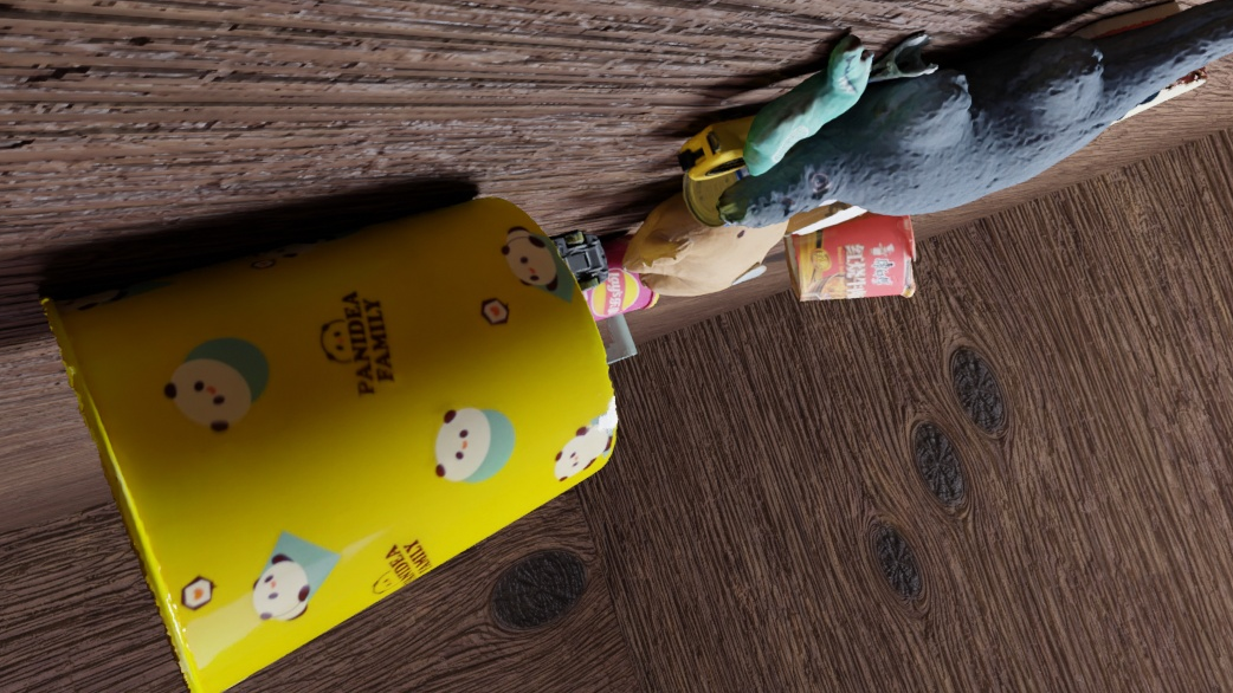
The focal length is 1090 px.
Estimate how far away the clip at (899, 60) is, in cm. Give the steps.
Opposite edges: (869, 81), (938, 66)
Actual span ≈ 4.2 cm
Span in the image = √((938 − 869)² + (81 − 66)²) = 71 px
Distance = focal length × actual span ÷ span in the image = 1090 × 4.2 ÷ 71 = 64.5 cm
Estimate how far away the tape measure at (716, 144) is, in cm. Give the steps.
Opposite edges: (679, 159), (747, 136)
Actual span ≈ 4.4 cm
Span in the image = √((747 − 679)² + (159 − 136)²) = 72 px
Distance = focal length × actual span ÷ span in the image = 1090 × 4.4 ÷ 72 = 66.6 cm
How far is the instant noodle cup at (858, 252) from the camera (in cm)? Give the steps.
Opposite edges: (787, 259), (915, 254)
Actual span ≈ 12.6 cm
Span in the image = √((915 − 787)² + (259 − 254)²) = 128 px
Distance = focal length × actual span ÷ span in the image = 1090 × 12.6 ÷ 128 = 107.3 cm
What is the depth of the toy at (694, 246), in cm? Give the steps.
Opposite edges: (629, 241), (780, 241)
Actual span ≈ 12.1 cm
Span in the image = 780 − 629 = 151 px
Distance = focal length × actual span ÷ span in the image = 1090 × 12.1 ÷ 151 = 87.3 cm
